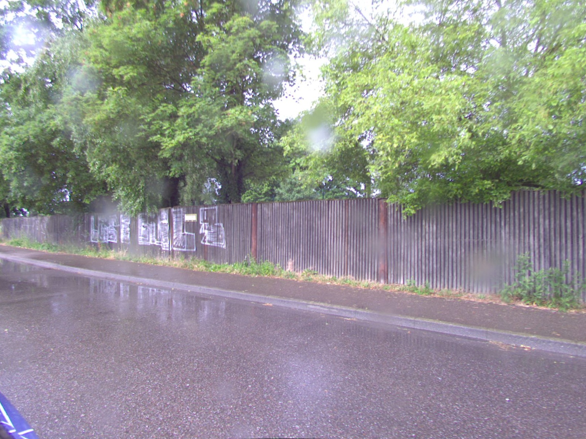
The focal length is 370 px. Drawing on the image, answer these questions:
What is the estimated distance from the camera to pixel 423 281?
8038mm

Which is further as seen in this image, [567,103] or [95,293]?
[95,293]

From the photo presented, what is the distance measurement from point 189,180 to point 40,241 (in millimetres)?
11850

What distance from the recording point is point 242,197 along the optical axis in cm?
1311

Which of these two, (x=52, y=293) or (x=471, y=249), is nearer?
(x=471, y=249)

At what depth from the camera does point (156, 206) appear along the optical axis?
16.4m

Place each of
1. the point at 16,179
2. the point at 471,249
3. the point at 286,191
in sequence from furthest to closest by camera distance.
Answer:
the point at 286,191
the point at 16,179
the point at 471,249

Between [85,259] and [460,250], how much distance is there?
14.4 metres

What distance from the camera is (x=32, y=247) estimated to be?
70.0ft

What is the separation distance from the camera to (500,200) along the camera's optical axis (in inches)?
288

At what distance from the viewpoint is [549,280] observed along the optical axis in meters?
6.47

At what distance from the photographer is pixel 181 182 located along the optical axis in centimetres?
1631

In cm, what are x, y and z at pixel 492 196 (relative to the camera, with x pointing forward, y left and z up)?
(716, -386, 44)

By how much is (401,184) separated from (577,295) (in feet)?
12.9

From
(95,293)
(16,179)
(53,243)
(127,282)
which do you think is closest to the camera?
(127,282)

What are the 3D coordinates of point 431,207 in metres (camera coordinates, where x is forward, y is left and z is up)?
(8.08, -3.03, 0.27)

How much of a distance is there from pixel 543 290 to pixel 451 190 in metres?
2.42

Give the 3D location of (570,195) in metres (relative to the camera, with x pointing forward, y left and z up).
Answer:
(6.59, -4.93, 0.42)

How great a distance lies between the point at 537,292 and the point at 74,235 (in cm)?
1915

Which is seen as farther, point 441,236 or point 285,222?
point 285,222

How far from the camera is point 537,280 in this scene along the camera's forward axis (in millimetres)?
6484

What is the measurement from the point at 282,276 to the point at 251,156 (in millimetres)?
4723

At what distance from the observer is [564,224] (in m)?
6.72
